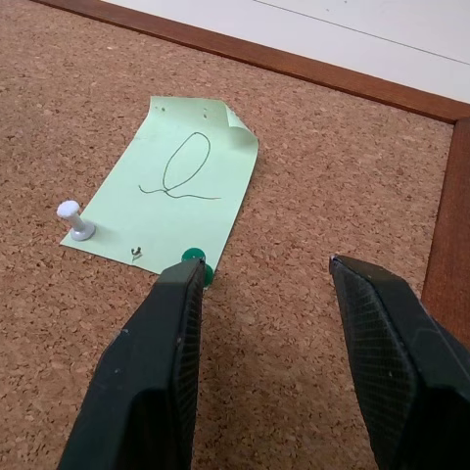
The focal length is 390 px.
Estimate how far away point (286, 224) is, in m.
0.13
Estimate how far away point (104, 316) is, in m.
0.11
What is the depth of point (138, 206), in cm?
13.2
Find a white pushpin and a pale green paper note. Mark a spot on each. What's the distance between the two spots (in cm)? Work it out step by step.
White pushpin: pixel (82, 229), depth ≈ 12.1 cm
Pale green paper note: pixel (157, 222), depth ≈ 12.8 cm
Offset across the image ≈ 2.2 cm
Depth offset = 12.8 − 12.1 = 0.7 cm
Distance = √(offset across the image² + depth offset²) = √(2.2² + 0.7²) = 2.3 cm
